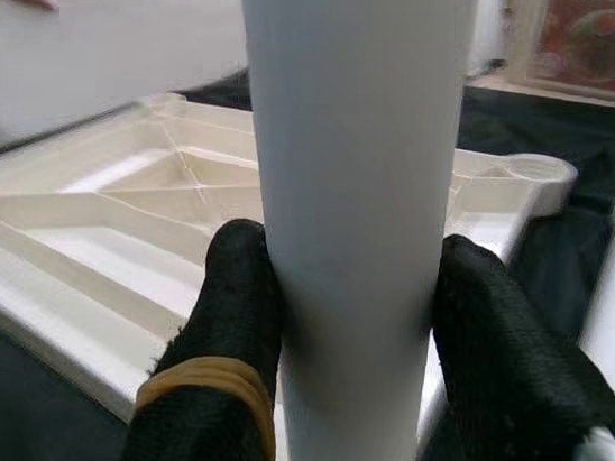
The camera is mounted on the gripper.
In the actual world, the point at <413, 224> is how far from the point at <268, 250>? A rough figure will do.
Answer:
3 centimetres
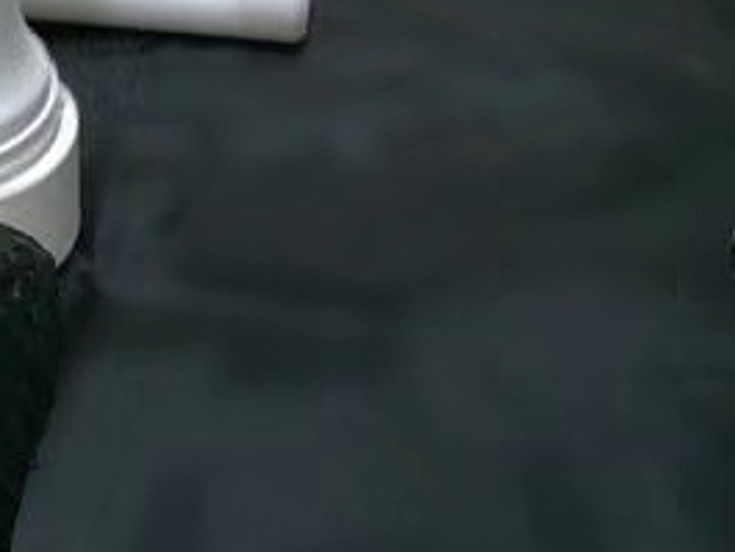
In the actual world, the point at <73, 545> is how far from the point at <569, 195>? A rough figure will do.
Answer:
18 centimetres
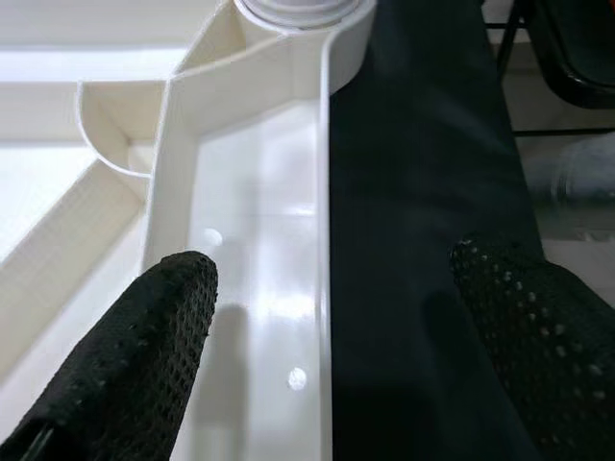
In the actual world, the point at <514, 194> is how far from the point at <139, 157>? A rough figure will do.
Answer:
16 centimetres
